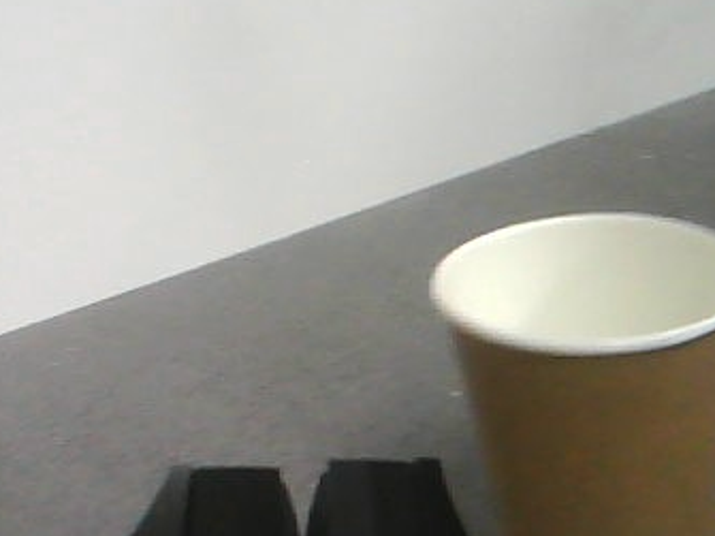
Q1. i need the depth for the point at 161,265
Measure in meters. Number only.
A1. 0.696

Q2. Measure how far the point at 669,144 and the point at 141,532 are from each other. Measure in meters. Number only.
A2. 0.743

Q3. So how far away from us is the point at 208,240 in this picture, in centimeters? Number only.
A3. 70.8

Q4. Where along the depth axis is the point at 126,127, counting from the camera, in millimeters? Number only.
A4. 656

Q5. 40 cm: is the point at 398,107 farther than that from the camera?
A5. Yes

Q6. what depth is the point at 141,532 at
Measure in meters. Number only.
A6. 0.101

